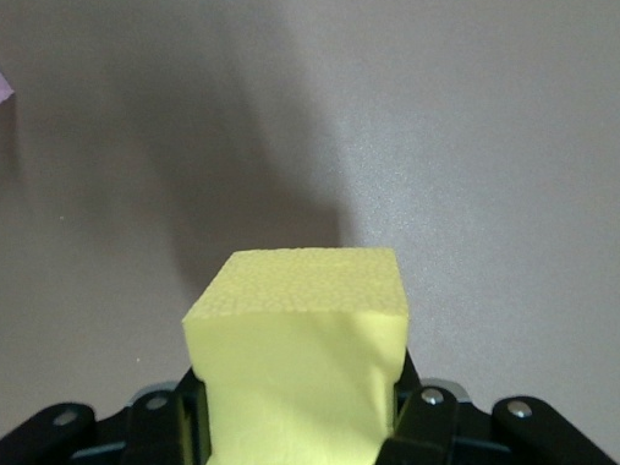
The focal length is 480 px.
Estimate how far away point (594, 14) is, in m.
0.227
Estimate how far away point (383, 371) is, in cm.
11.8
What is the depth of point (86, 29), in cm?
20.9
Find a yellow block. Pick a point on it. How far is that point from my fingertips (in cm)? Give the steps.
Where the fingertips would meet: pixel (308, 351), depth ≈ 16.4 cm
Yellow block: pixel (296, 331), depth ≈ 11.7 cm
Ahead = object depth - fingertip depth = 11.7 - 16.4 = -4.7 cm
Right of the fingertips ≈ 0.0 cm
Down from the fingertips ≈ -2.2 cm
Distance = sqrt(ahead^2 + right^2 + down^2) = sqrt((-4.7)^2 + 0.0^2 + (-2.2)^2) = 5.2 cm
